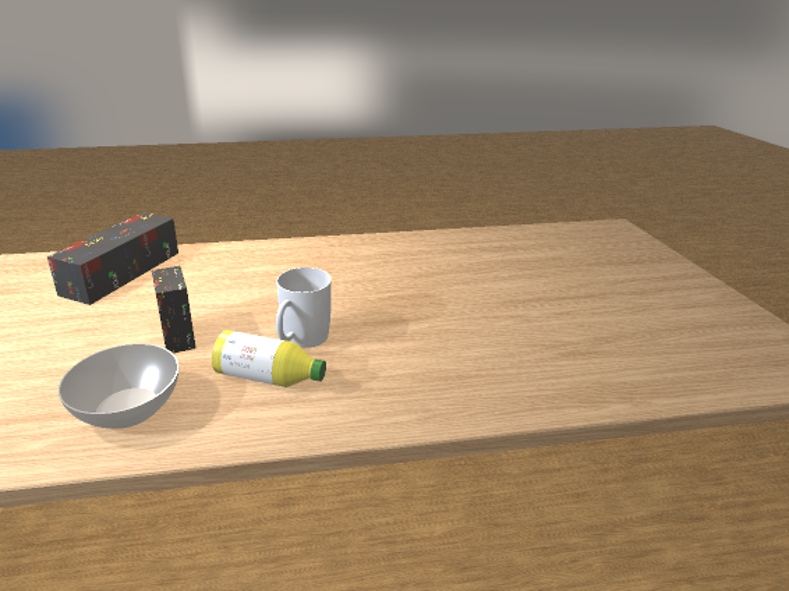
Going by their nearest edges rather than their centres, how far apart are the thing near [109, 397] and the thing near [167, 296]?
approximately 50 millimetres
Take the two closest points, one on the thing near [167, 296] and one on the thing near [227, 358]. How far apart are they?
approximately 71 millimetres
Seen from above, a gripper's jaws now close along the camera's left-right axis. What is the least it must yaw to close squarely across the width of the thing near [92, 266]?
approximately 20 degrees
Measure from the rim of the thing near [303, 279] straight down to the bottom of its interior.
approximately 100 millimetres
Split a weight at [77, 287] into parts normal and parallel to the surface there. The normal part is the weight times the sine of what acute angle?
approximately 0 degrees
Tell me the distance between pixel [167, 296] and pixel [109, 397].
approximately 164 millimetres
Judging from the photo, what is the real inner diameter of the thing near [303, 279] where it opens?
approximately 84 millimetres
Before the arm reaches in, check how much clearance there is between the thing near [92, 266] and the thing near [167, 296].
approximately 172 millimetres
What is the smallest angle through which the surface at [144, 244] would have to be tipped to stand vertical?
approximately 0 degrees
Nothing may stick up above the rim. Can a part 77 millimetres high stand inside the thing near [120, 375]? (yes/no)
no
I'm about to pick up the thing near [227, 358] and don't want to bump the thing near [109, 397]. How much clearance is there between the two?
approximately 49 millimetres
